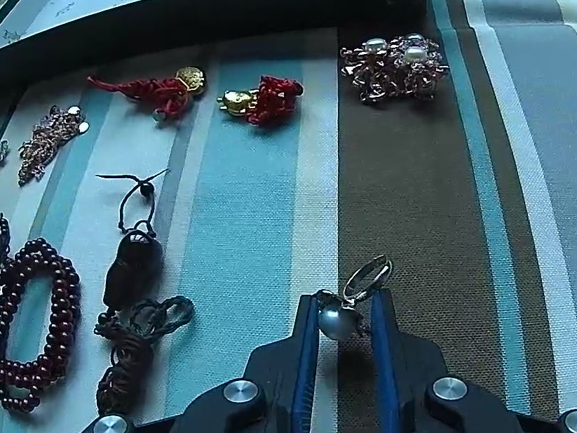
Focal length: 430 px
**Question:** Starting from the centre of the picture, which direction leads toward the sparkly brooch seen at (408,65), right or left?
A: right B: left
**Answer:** A

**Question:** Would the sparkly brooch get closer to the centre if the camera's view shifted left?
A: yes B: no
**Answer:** B

